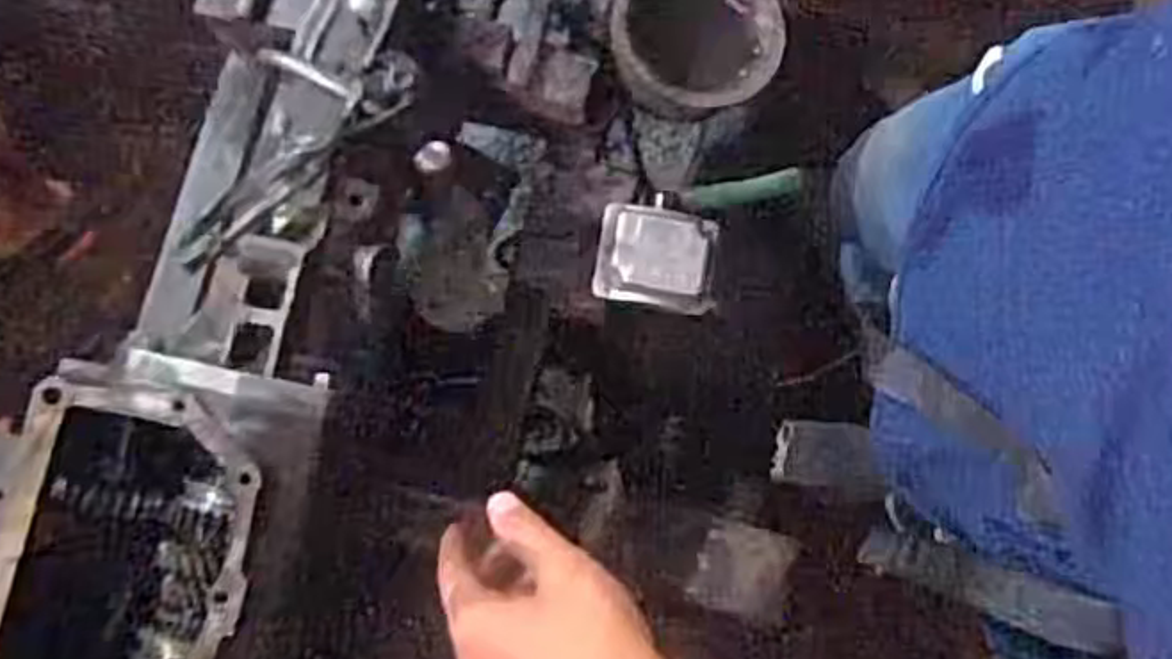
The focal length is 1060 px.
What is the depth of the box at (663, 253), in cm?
79.2
